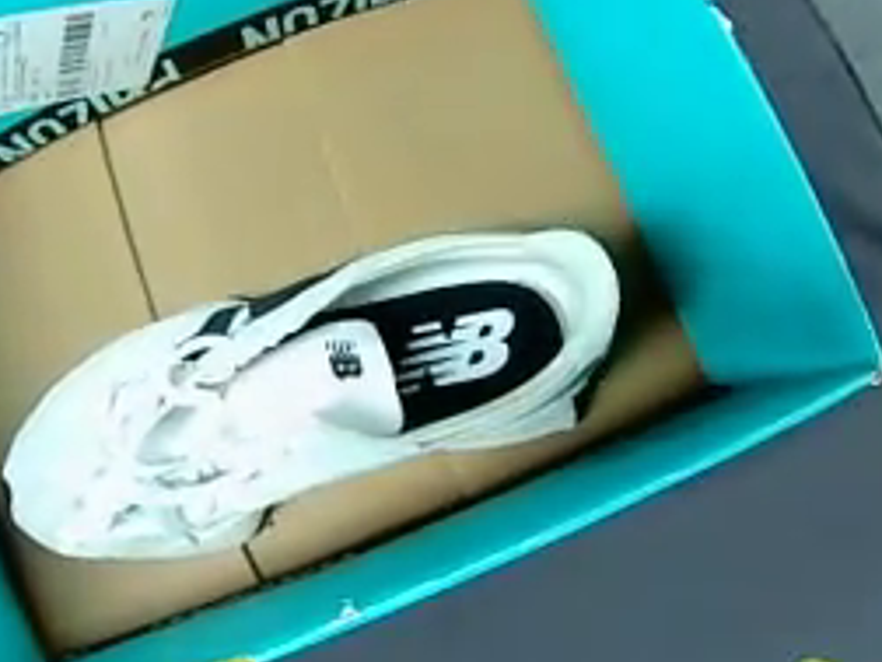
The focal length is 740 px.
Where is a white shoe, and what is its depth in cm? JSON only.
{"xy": [460, 341], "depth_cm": 31.9}
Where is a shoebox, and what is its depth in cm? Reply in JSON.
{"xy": [390, 33], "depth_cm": 36.8}
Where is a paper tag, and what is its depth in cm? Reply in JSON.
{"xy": [54, 54], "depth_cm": 26.1}
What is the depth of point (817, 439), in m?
0.401
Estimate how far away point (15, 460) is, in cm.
27.7
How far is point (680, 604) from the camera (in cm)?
38.2
